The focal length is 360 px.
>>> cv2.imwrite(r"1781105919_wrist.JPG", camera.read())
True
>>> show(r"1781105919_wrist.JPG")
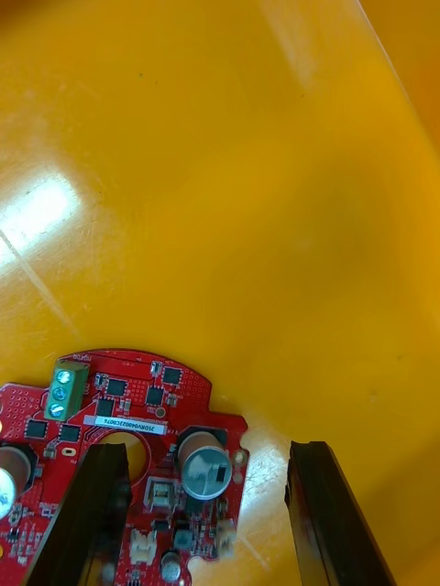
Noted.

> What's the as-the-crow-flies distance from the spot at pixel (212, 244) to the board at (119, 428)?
2.8 inches
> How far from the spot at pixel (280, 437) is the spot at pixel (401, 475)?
2.3 inches
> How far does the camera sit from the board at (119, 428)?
4.8 inches
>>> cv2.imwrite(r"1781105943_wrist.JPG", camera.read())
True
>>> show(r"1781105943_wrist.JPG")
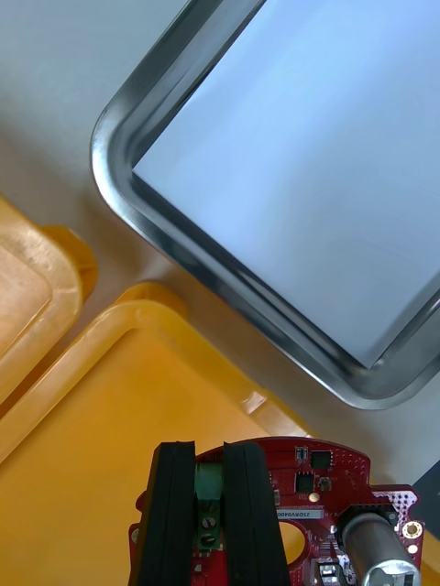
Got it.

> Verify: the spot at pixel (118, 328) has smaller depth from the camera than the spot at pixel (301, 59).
Yes
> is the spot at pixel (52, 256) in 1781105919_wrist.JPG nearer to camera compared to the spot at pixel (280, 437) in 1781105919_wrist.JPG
Yes
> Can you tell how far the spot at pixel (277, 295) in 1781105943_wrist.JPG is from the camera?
9.5 inches
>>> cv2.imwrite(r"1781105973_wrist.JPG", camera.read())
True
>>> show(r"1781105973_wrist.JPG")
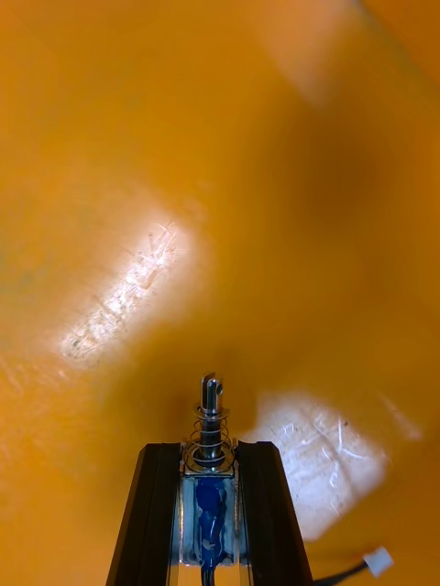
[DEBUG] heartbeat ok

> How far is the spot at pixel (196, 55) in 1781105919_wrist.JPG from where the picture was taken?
4.7 inches
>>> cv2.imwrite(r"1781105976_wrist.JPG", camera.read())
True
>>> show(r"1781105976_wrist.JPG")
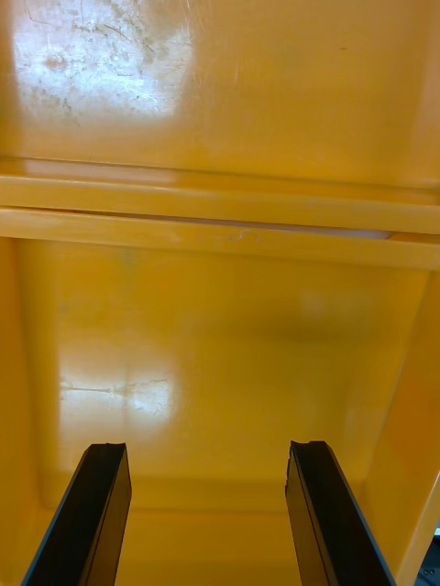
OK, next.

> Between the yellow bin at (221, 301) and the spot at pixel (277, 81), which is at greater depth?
The yellow bin at (221, 301)
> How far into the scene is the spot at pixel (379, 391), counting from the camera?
11.9 inches
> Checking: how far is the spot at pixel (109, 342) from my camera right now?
10.9 inches
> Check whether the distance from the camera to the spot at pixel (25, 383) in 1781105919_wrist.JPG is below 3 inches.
No
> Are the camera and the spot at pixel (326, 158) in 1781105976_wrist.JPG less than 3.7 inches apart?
No
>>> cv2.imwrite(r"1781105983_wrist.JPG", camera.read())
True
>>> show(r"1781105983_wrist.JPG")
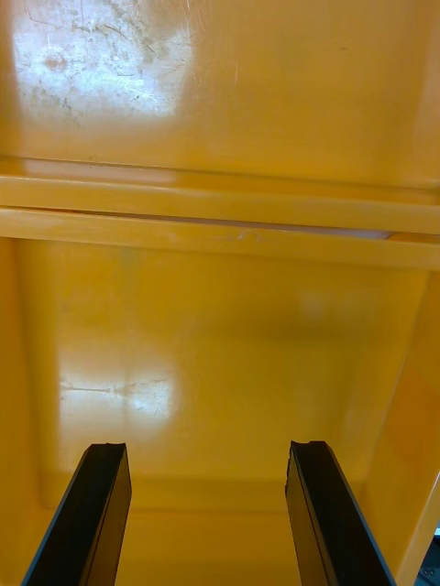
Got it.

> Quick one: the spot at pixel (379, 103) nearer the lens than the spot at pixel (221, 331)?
Yes
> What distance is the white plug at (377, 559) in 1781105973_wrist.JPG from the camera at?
4.9 inches
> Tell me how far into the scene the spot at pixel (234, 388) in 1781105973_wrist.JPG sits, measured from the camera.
4.4 inches
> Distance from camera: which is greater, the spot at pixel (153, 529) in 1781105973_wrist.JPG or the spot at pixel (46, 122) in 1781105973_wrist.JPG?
The spot at pixel (46, 122) in 1781105973_wrist.JPG
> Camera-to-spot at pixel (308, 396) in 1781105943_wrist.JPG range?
10.4 inches
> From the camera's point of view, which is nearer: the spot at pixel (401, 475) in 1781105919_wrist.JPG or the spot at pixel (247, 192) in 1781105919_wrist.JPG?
The spot at pixel (247, 192) in 1781105919_wrist.JPG
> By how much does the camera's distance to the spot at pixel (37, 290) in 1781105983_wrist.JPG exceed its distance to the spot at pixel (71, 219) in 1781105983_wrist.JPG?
3.1 inches
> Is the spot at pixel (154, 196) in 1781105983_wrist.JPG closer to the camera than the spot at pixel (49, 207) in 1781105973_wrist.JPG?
No
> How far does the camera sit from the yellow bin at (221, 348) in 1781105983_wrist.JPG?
11.1 inches
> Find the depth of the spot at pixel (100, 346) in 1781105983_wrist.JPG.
10.9 inches
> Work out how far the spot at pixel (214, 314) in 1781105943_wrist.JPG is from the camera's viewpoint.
9.6 inches
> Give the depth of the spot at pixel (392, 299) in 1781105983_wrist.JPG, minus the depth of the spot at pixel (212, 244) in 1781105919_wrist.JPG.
5.7 inches
